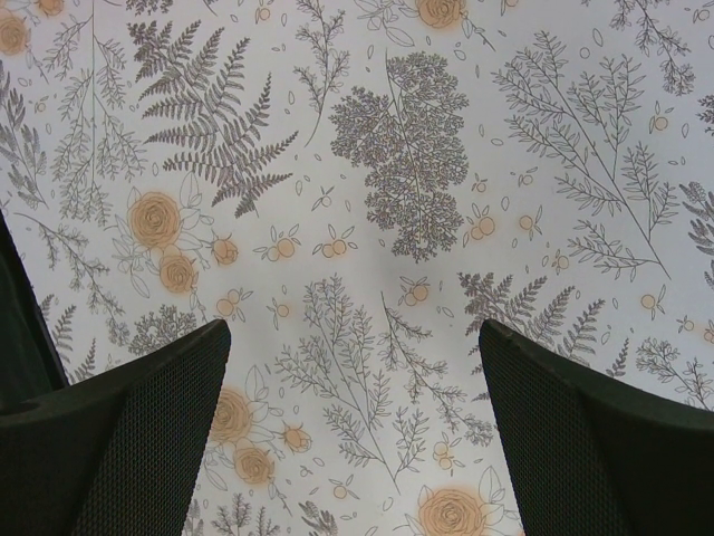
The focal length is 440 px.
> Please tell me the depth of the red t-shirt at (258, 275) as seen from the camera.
red t-shirt not found
